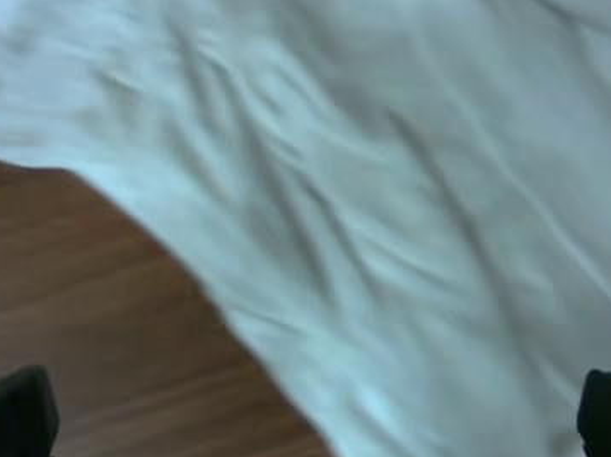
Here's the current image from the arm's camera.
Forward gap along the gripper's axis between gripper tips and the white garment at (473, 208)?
4.1 inches.

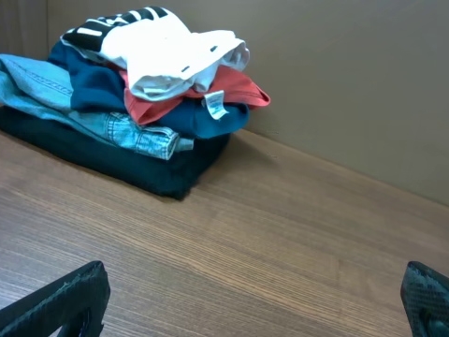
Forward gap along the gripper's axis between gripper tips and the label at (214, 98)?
13.5 inches.

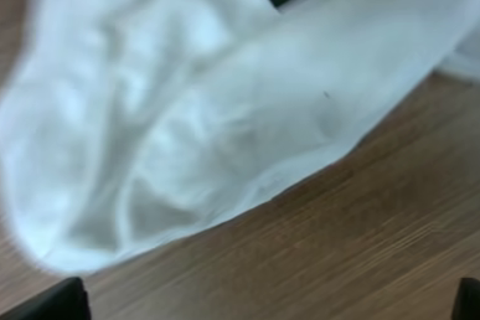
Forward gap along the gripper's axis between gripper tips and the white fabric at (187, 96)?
3.5 inches.

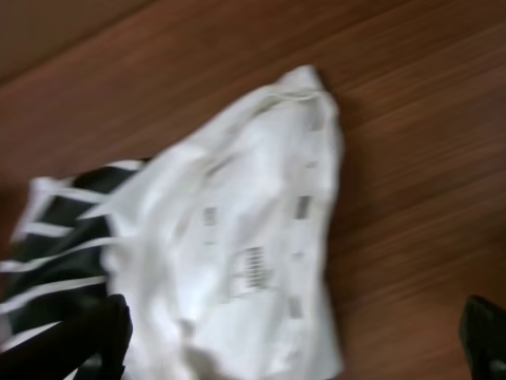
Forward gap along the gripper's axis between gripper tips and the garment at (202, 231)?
4.5 inches.

